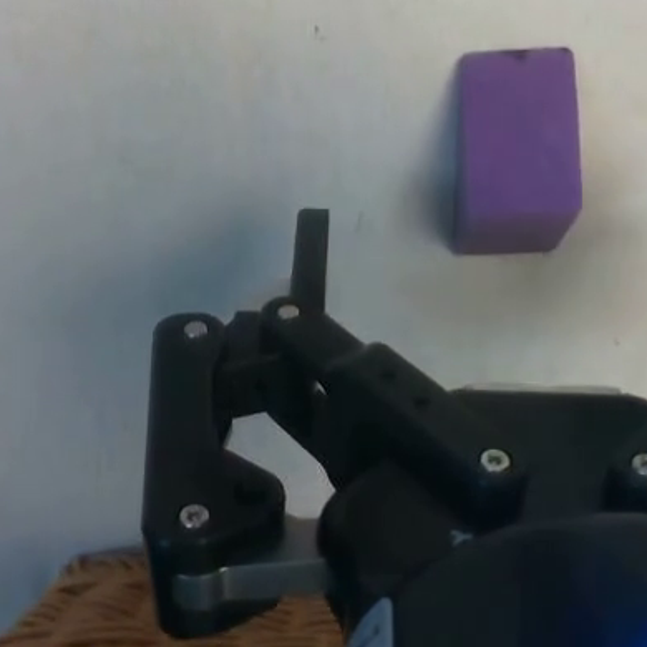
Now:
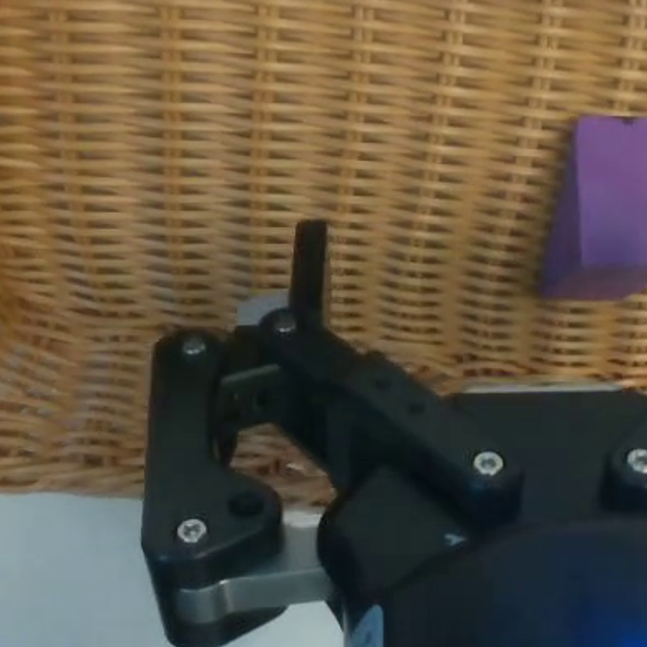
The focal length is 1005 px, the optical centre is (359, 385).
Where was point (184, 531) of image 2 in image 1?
moved
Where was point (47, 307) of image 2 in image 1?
out of view
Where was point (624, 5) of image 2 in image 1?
hidden
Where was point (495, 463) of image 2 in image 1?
moved
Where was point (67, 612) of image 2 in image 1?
out of view
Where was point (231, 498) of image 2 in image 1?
moved
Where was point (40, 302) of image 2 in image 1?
out of view
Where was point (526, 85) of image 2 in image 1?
out of view
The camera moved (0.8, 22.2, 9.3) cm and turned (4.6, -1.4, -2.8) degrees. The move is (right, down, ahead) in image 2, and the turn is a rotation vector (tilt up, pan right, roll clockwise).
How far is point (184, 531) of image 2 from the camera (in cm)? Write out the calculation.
Same point in image 1: it moved, so can't triangulate
Depth by eye ≈ 14.0 cm
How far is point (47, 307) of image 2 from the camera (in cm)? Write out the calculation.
Same point in image 1: out of view, so can't triangulate
Depth by eye ≈ 32.5 cm
